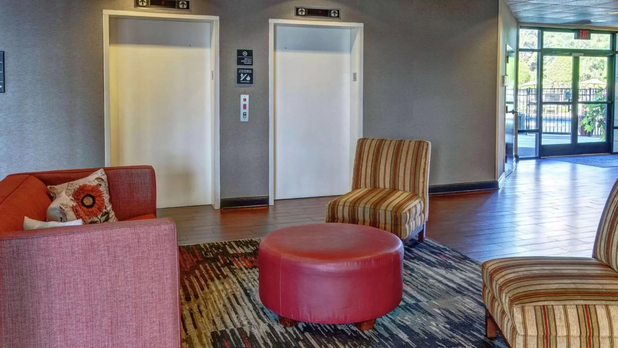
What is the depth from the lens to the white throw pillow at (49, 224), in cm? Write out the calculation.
Edges: (23, 223), (83, 223)
Physical size across the view ≈ 26.1 cm
Apparent size = 83 − 23 = 60 px
Focal length ≈ 630 px
Depth = focal length × physical size / apparent size = 630 × 26.1 / 60 = 274.1 cm
